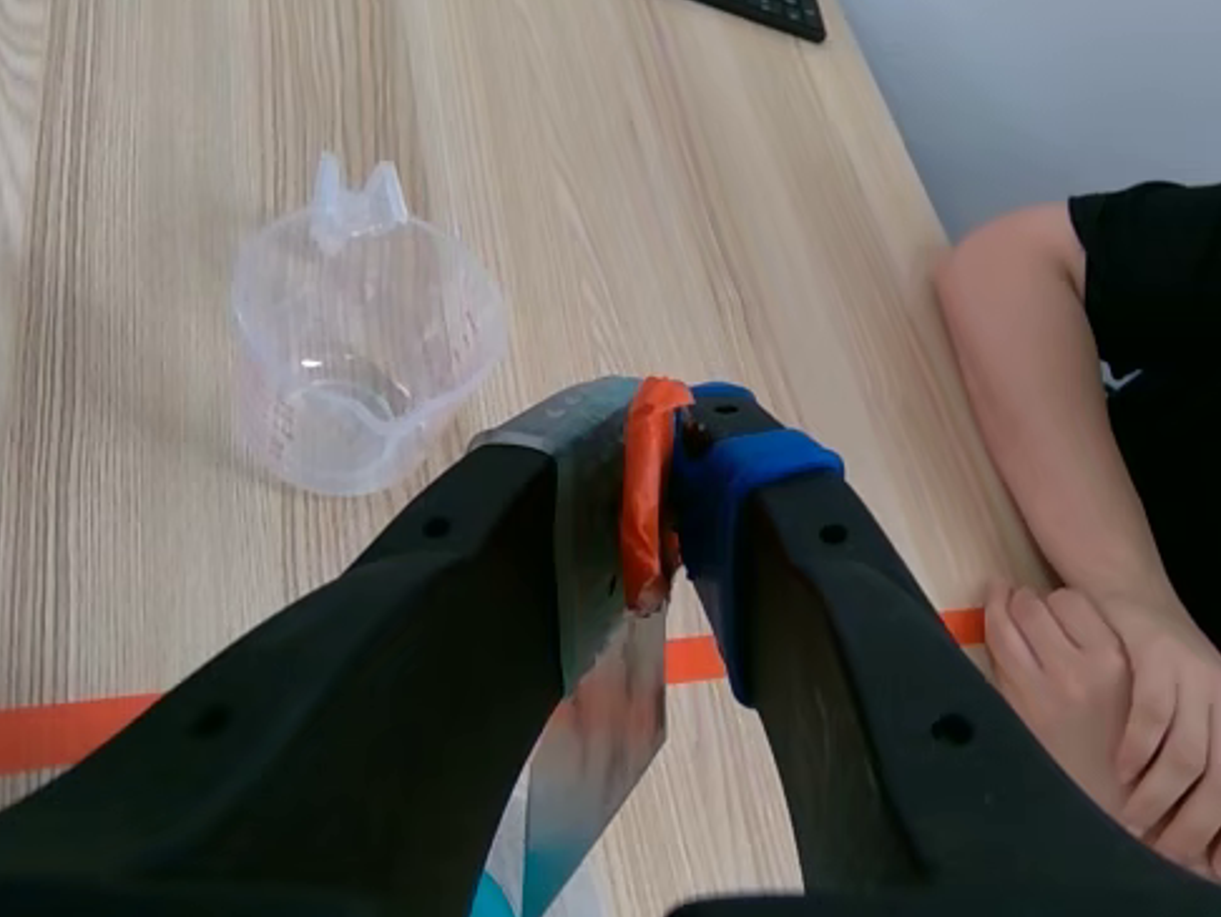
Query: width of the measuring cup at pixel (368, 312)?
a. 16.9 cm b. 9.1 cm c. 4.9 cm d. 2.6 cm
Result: b.
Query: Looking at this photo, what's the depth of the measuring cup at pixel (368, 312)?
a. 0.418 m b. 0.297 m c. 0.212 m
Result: a.
